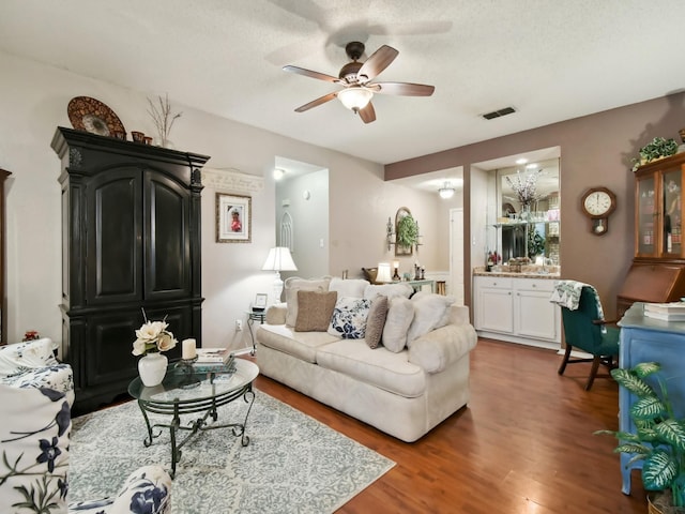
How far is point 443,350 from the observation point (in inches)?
88.5

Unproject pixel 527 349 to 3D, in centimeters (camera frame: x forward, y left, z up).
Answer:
(441, -243, -122)

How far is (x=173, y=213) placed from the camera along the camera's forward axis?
10.1 ft

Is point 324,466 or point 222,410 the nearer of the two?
point 324,466

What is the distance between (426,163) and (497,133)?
4.10 ft

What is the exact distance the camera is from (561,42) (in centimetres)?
253

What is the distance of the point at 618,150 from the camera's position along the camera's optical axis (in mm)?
3738

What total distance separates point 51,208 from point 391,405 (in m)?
3.23

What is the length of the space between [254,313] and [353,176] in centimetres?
283

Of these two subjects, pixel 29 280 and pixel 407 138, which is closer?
pixel 29 280

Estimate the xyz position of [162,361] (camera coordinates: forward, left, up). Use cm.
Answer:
(208, 112, -65)

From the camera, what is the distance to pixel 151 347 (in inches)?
81.4

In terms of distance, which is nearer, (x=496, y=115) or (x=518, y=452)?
(x=518, y=452)

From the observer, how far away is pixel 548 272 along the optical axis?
4703mm

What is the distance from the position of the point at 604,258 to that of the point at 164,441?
4.67 metres

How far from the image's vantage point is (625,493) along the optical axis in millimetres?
1729

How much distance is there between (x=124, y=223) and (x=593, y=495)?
364cm

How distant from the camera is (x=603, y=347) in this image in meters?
2.95

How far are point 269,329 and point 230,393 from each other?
49.8 inches

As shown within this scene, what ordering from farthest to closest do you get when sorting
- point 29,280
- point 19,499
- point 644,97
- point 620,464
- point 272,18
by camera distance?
point 644,97 > point 29,280 > point 272,18 > point 620,464 > point 19,499

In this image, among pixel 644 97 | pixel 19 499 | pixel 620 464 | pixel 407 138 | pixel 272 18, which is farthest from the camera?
pixel 407 138

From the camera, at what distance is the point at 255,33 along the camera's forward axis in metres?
2.46

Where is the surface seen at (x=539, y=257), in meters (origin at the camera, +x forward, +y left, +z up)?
(5.01, -2.95, -0.01)
